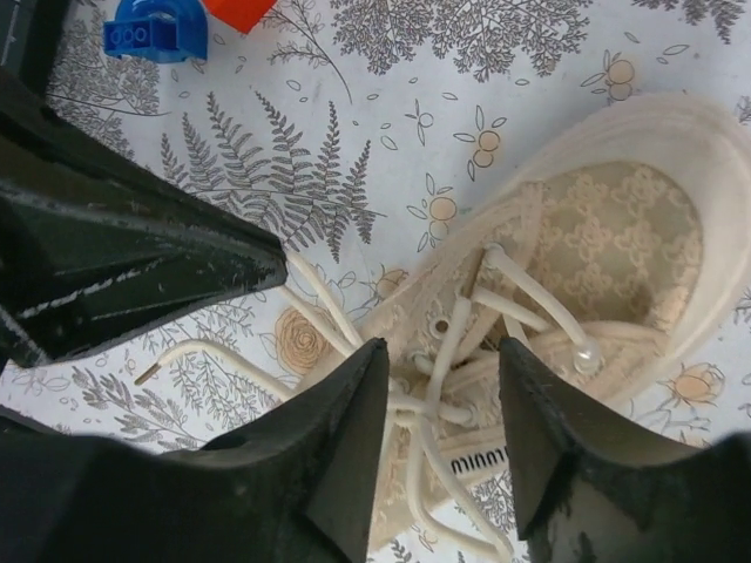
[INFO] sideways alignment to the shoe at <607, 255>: 5.9 cm to the right
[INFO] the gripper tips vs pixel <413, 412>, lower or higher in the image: higher
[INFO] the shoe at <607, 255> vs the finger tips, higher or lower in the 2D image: higher
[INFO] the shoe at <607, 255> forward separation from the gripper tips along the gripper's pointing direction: 4.3 cm
